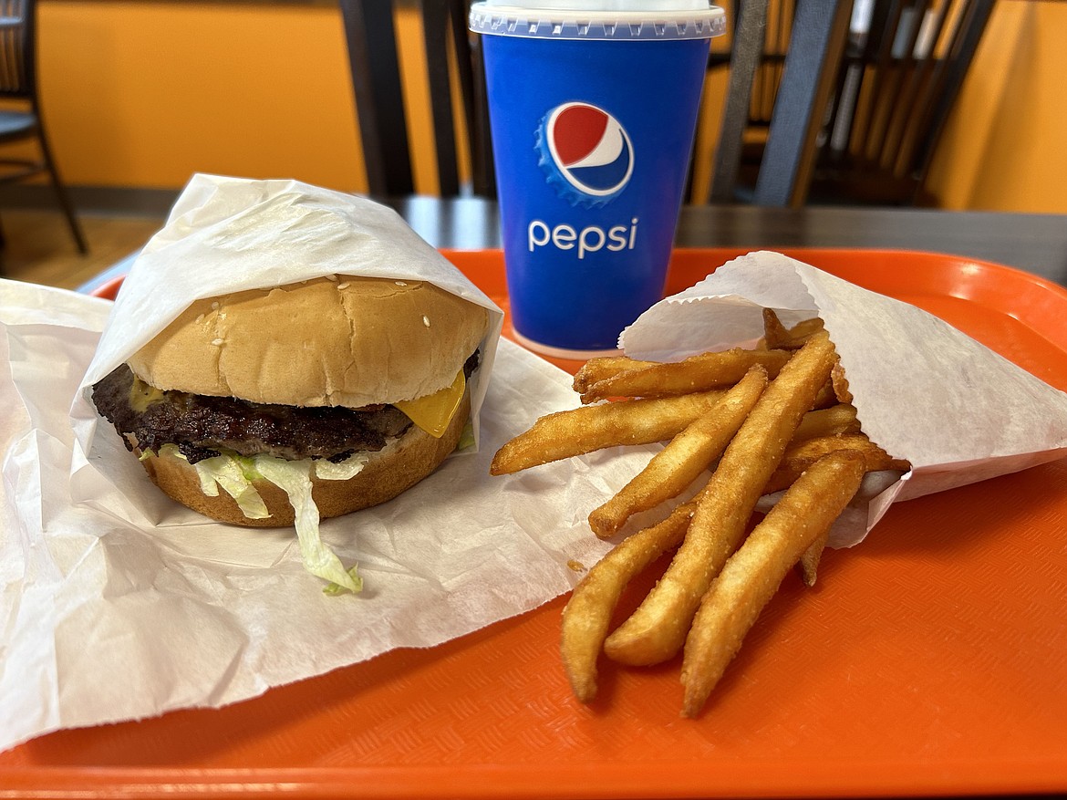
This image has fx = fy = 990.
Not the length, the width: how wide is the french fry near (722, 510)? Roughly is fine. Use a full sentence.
The french fry near (722, 510) is approximately 13 millimeters in width.

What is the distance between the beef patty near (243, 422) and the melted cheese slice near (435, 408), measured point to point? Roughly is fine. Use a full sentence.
The straight-line distance between the beef patty near (243, 422) and the melted cheese slice near (435, 408) is 57 millimeters.

